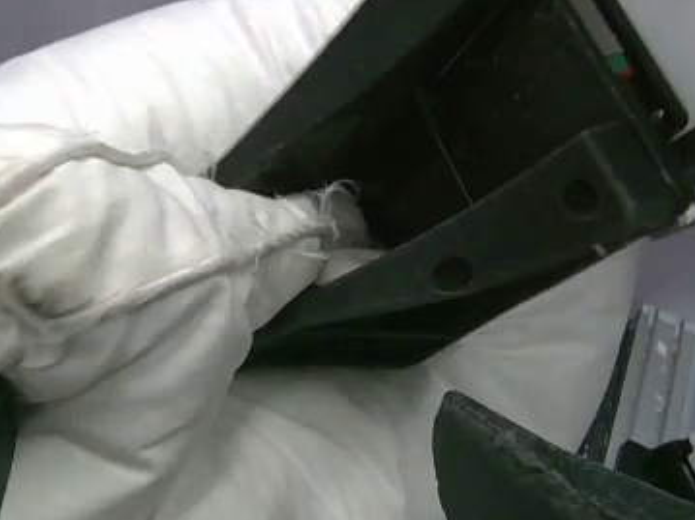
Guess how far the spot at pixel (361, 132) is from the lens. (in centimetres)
Around 19.6cm
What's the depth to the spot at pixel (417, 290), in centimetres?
Around 17.7cm
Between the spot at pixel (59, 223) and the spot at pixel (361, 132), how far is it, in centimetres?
Around 9.5cm
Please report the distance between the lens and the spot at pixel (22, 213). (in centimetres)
Around 11.6cm
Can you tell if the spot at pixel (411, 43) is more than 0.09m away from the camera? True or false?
True
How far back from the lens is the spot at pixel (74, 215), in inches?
Around 4.7in
